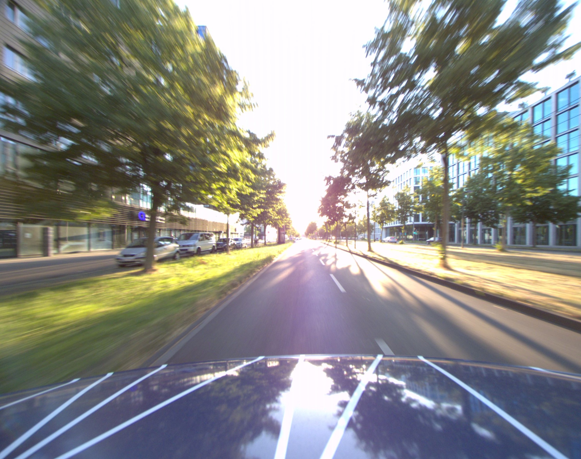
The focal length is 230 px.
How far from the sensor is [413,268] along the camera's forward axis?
9.11 meters

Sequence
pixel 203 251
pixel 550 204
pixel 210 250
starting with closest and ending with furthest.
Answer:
pixel 203 251 → pixel 210 250 → pixel 550 204

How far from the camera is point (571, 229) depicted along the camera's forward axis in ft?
110

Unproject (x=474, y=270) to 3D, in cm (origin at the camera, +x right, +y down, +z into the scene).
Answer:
(783, 176, 927)

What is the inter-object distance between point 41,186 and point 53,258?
15914 mm

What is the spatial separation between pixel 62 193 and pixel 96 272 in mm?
6842

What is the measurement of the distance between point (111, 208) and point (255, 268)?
241 inches

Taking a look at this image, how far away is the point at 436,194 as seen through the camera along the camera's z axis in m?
25.7

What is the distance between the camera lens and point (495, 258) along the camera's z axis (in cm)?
1349

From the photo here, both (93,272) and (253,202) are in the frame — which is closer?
(93,272)

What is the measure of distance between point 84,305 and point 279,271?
711 cm

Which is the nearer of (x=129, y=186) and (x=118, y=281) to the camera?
(x=118, y=281)

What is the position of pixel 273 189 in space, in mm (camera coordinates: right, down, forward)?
(-1982, -4749, 27853)

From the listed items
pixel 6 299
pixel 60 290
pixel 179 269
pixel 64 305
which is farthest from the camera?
pixel 179 269

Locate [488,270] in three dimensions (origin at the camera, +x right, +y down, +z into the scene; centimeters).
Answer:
(856, 174, 935)

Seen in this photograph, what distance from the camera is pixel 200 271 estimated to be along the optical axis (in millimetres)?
10916

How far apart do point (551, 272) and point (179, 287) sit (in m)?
13.8

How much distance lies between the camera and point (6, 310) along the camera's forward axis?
539 centimetres

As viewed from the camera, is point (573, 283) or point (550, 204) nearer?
point (573, 283)

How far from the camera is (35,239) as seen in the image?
58.9ft

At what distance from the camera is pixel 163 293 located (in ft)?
22.2

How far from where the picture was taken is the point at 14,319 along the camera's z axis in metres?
4.87

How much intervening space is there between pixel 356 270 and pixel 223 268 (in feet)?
21.4
